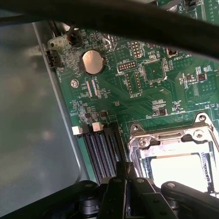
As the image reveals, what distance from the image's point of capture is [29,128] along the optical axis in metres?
0.133

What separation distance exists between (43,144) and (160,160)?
100 millimetres

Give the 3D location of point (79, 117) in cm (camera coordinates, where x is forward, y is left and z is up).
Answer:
(17.9, 3.0, -0.8)

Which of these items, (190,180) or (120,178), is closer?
(120,178)

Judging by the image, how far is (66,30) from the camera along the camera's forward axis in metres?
0.175

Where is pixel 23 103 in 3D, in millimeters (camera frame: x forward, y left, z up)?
(132, 63, 5)

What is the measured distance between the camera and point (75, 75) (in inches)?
6.62

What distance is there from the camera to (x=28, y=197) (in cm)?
12.0

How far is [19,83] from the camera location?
0.132 meters

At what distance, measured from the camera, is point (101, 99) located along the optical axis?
0.167 metres

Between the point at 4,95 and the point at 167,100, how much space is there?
12.2 cm

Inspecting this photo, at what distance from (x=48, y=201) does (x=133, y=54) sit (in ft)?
0.396

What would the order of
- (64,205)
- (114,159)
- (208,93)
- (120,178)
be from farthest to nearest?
(114,159)
(208,93)
(120,178)
(64,205)

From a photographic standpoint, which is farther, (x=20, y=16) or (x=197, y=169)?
(x=197, y=169)

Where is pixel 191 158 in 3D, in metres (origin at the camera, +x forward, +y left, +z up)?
(0.149, -0.069, -0.041)

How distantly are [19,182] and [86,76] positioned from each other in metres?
0.099

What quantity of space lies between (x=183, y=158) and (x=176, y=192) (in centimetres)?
6.5

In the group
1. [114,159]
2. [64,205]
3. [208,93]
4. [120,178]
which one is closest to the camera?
[64,205]

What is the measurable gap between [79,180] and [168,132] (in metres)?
0.100

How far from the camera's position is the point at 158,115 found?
156mm

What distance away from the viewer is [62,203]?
0.085 meters

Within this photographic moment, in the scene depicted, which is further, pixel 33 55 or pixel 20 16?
pixel 33 55

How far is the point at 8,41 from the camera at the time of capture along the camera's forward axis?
0.129 m
